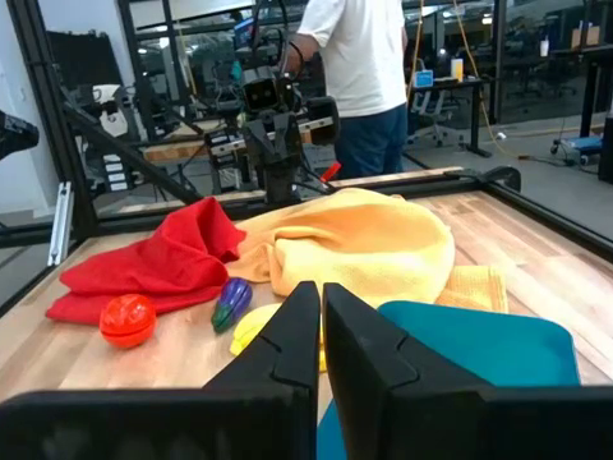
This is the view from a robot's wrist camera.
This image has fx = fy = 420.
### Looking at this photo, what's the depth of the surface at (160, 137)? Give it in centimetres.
Its depth is about 207.8 centimetres.

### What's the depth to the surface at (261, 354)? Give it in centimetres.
Somewhere near 6.7 centimetres.

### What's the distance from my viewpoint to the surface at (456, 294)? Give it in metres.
It's about 0.421 metres away.

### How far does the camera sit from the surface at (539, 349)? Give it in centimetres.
That's 29.0 centimetres.

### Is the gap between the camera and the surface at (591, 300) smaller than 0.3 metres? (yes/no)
no

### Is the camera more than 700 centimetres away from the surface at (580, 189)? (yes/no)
no

